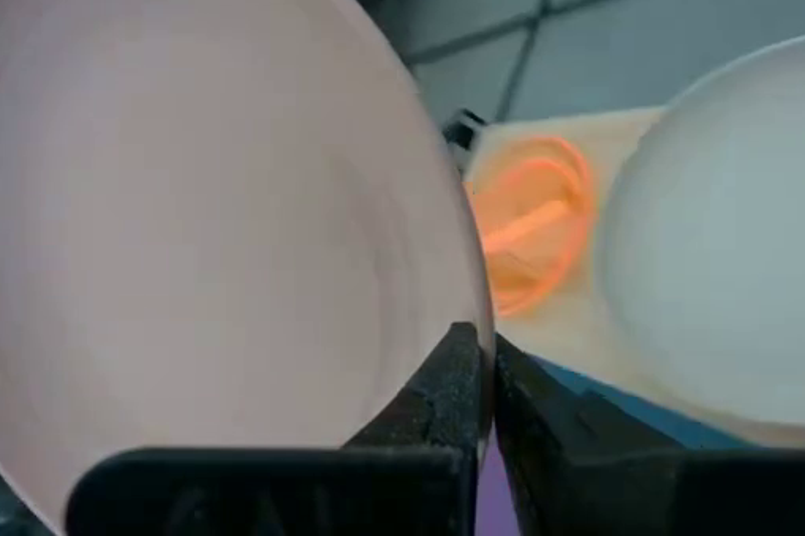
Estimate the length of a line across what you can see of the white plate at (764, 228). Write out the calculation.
Real span ≈ 19.2 cm
Edge pixels: (763, 51), (763, 419)
Span in the image = 419 - 51 = 368 px
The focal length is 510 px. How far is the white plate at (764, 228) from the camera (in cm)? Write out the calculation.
Distance = focal length · real span / span in the image = 510 · 19.2 / 368 = 26.6 cm
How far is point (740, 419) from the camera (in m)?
0.266
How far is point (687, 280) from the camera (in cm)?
30.4
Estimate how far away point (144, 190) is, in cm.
15.2
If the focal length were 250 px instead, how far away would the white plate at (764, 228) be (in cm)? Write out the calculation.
Distance = focal length · real span / span in the image = 250 · 19.2 / 368 = 13.0 cm
